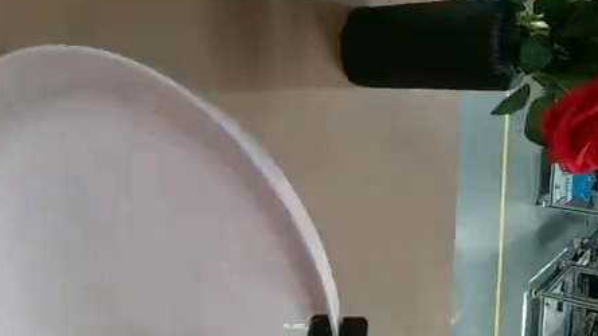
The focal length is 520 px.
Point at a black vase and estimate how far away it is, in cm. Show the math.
Position in the image: (426, 40)
Opposite edges: (429, 3), (429, 89)
Apparent size = 89 - 3 = 86 px
Real size: about 8.9 cm
Depth = focal length * real size / apparent size = 520 * 8.9 / 86 = 53.8 cm
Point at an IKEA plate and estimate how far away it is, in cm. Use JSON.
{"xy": [116, 249], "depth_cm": 18.0}
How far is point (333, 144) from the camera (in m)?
0.60
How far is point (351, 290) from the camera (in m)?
0.66
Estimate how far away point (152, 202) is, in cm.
16.9
